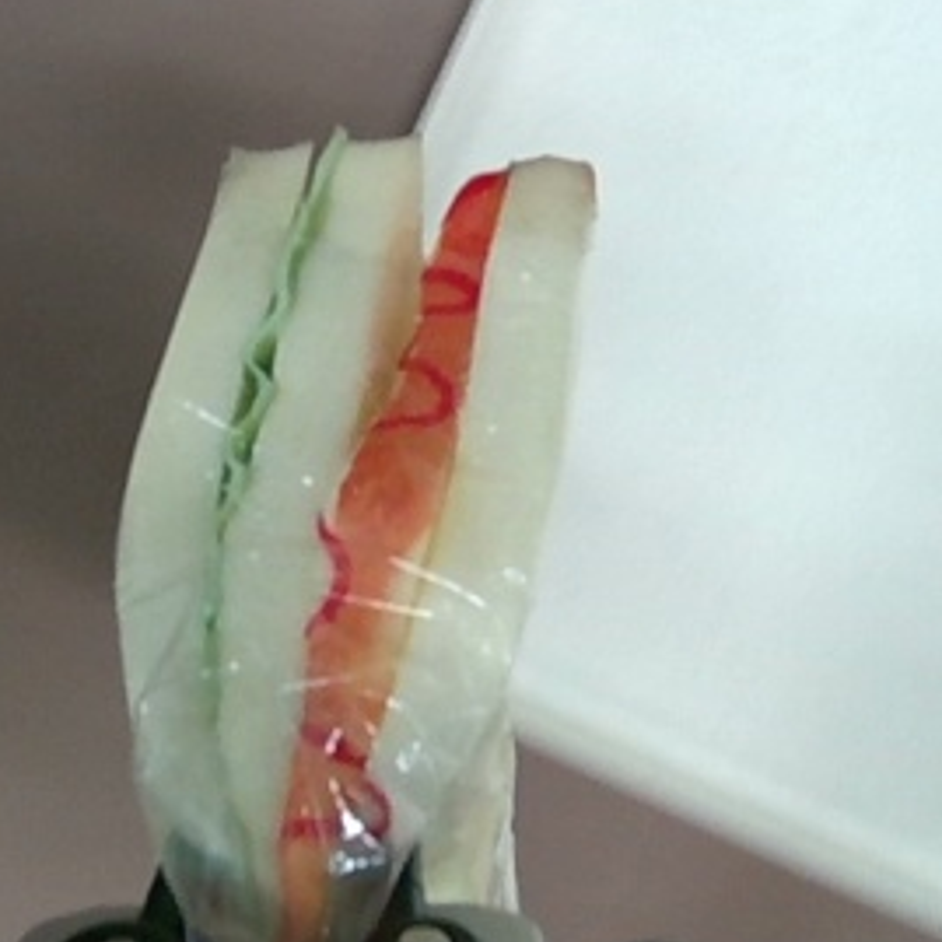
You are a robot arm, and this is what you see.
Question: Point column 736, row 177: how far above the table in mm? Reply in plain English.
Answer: Relative to the table, the height of point column 736, row 177 is 0 mm.

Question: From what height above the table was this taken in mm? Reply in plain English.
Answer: The camera is 360 mm above the table.

